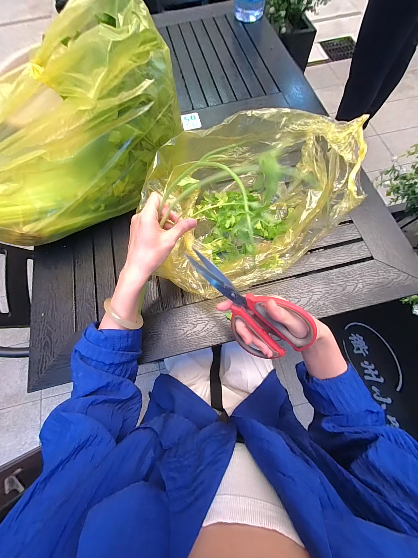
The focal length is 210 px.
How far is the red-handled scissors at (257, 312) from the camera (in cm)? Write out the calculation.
Opposite edges: (187, 257), (316, 330)
Real size parallel to the image plane: about 19.2 cm
Size in the image = sqrt((316 - 187)^2 + (330 - 257)^2) = 148 px
Depth = focal length * real size / size in the image = 210 * 19.2 / 148 = 27.2 cm
